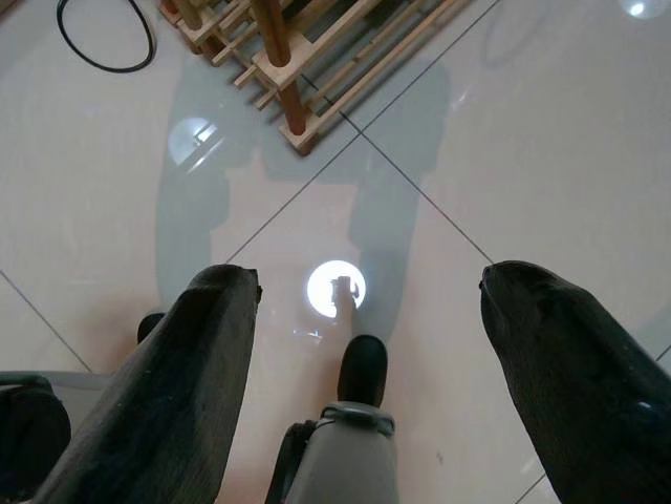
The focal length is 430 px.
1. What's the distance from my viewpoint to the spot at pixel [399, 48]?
roughly 65.3cm
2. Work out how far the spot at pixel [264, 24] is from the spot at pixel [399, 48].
roughly 35.7cm
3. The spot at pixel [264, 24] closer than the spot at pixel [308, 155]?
yes
